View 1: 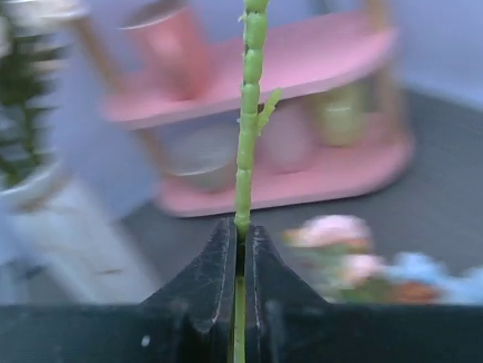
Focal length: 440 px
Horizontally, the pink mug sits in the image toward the left.
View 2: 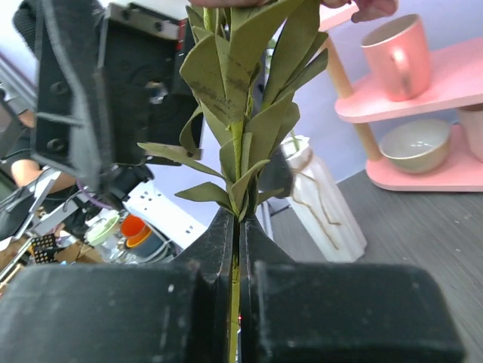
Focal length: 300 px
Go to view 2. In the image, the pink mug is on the right.
